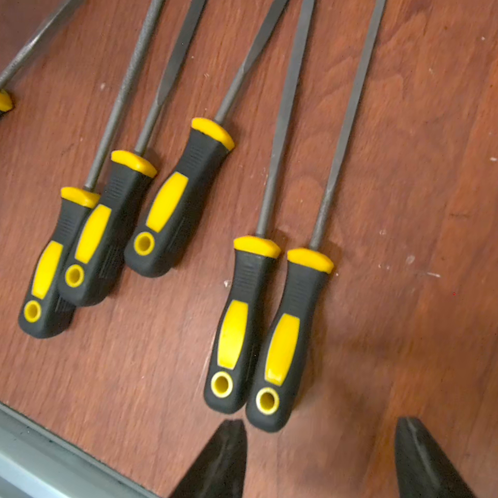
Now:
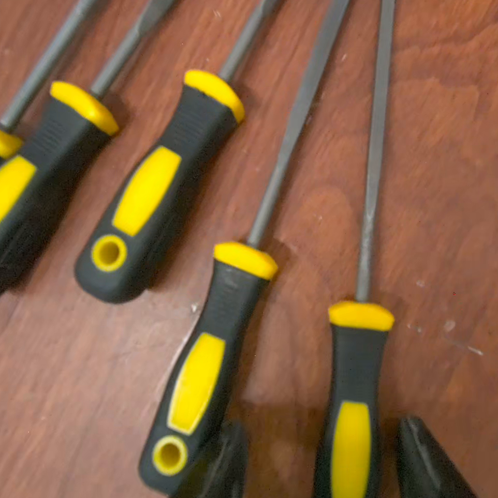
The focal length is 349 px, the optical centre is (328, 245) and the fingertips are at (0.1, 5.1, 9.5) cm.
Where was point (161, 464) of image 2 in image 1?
[217, 390]
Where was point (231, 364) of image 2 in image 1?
[254, 318]
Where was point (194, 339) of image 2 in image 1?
[228, 305]
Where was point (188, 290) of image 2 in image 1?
[220, 273]
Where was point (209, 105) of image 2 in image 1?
[207, 140]
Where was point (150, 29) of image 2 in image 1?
[165, 99]
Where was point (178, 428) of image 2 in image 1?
[224, 366]
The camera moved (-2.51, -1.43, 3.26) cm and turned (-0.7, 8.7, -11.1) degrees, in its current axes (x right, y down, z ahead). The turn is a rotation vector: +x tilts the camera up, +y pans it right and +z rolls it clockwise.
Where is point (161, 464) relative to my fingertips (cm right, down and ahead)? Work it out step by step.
Match in image 1: (217, 390)
Lens distortion: small
Without the rotation = (217, 390) rotated by (0.7, -8.7, 11.1) degrees = (128, 364)
Disparity in y = 364 − 464 = -100 px
Pixels from centre = 364 − 245 = 119 px
Depth = (focal length × move down − pixels from centre × move ahead) ÷ disparity = (349 × (-1.43) − 119 × 3.26) ÷ (-100) = (-499.07 − 387.94) ÷ (-100) = -887.01 ÷ (-100) = 8.9 cm
Right of the camera ≈ -4.2 cm
Down from the camera ≈ 5.2 cm
Offset = (right, down, depth) − fingertips = (-4.2, 5.2, 8.9) − (0.1, 5.1, 9.5) = (-4.3, 0.1, -0.6) cm
Between the fingers? maybe
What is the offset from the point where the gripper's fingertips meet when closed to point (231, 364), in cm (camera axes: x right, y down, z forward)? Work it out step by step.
Match in image 1: (254, 318)
Lens distortion: small
Without the rotation = (254, 318) rotated by (0.7, -8.7, 11.1) degrees = (184, 295)
Disparity in y = 295 − 364 = -69 px
Pixels from centre = 295 − 245 = 50 px
Depth = (focal length × move down − pixels from centre × move ahead) ÷ disparity = (349 × (-1.43) − 50 × 3.26) ÷ (-69) = (-499.07 − 163) ÷ (-69) = -662.07 ÷ (-69) = 9.6 cm
Right of the camera ≈ -2.7 cm
Down from the camera ≈ 3.0 cm
Offset = (right, down, depth) − fingertips = (-2.7, 3.0, 9.6) − (0.1, 5.1, 9.5) = (-2.8, -2.1, 0.1) cm
Between the fingers? maybe
